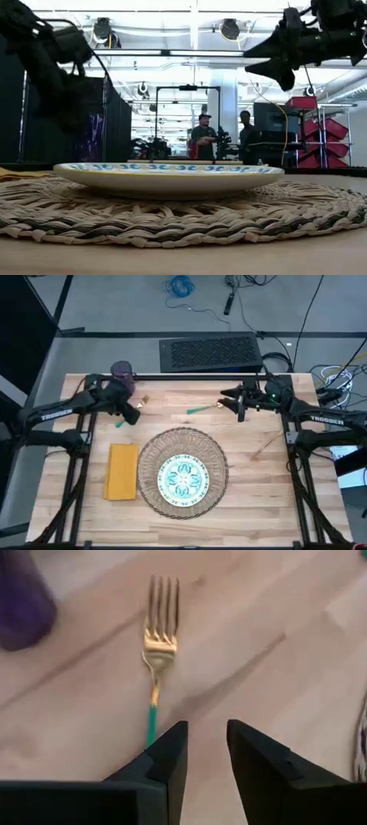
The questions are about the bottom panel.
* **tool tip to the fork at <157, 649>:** 9.9 cm
